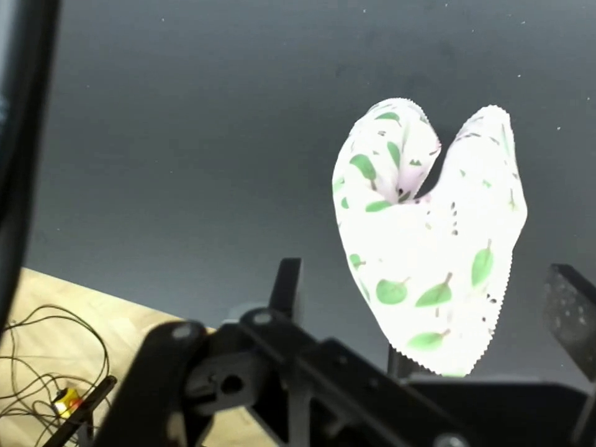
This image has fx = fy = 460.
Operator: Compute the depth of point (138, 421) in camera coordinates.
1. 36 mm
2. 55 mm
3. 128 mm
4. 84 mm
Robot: 4.
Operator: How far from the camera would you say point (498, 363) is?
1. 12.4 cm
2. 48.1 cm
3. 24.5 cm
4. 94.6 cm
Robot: 2.
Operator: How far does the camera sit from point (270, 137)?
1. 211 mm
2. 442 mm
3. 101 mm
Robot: 2.
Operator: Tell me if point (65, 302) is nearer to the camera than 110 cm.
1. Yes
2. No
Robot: 2.
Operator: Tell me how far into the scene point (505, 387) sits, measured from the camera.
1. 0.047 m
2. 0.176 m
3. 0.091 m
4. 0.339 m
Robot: 3.
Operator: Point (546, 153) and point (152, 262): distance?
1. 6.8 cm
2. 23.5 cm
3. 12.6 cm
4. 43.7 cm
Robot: 4.
